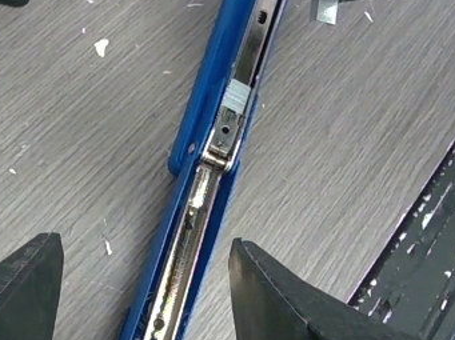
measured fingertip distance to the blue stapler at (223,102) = 12.7 cm.
